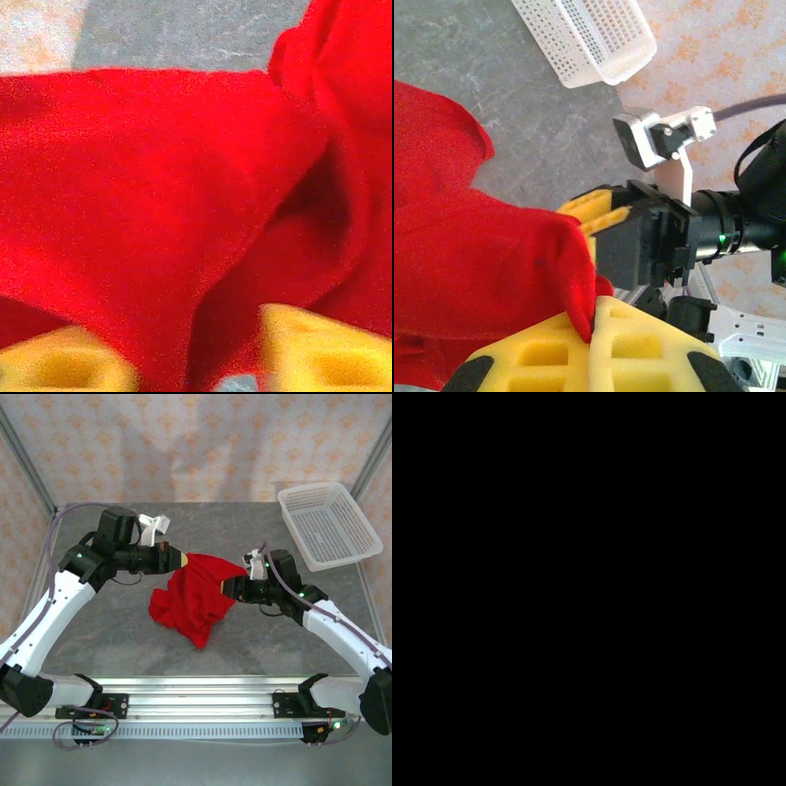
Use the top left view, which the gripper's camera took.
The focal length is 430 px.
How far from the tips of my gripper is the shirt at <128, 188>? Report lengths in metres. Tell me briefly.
The straight-line distance between the gripper tips and the shirt at <128, 188> is 0.038 m.
